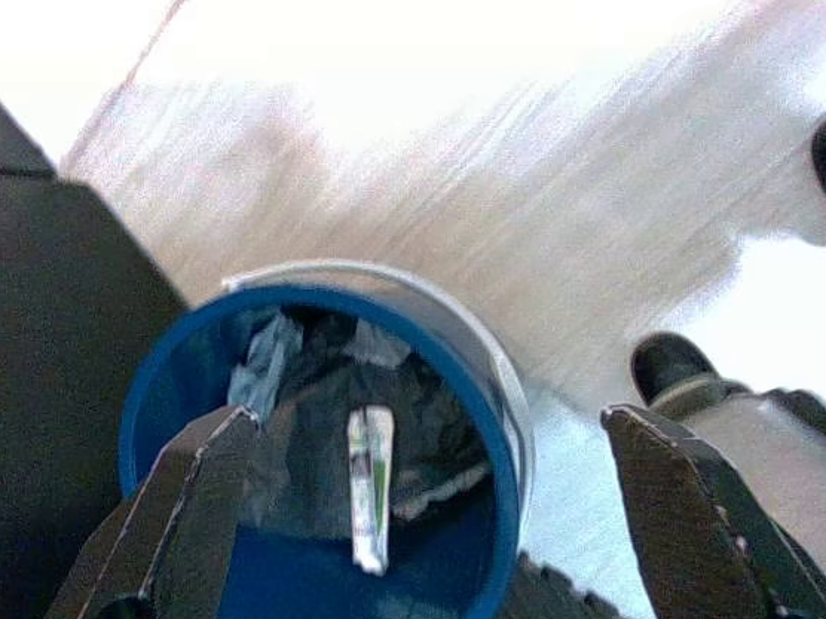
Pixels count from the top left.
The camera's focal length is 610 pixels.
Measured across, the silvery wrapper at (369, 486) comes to 1.5 inches.
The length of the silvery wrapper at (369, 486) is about 5.8 inches.
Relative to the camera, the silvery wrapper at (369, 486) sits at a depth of 21.5 inches.
